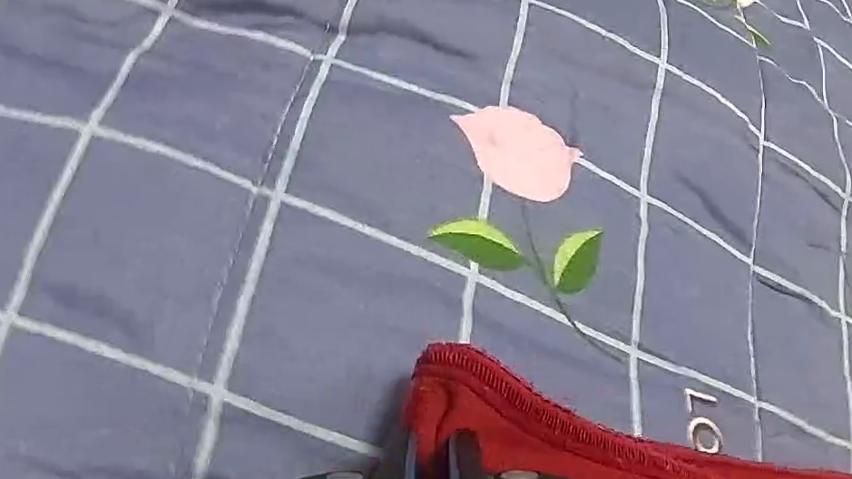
### With a gradient filter shading the upper part of the frame, which of the pink flower seen at [523, 157] or the green leaf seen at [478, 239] receives heavier shading?
the pink flower

### If a level laser beam moves upward across the image from its bottom, which of the green leaf or the pink flower seen at [523, 157] does it cross first?
the green leaf

